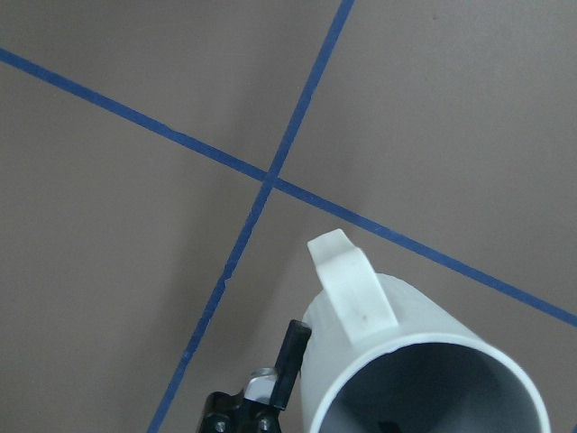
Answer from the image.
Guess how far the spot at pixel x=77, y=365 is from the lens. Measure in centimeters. 39.6 centimeters
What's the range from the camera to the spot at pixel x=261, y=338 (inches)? 15.7 inches
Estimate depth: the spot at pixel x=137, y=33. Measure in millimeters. 355 millimeters
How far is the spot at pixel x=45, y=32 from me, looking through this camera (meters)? 0.352 meters
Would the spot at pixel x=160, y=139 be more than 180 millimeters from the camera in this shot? Yes
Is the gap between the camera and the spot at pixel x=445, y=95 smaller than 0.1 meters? No
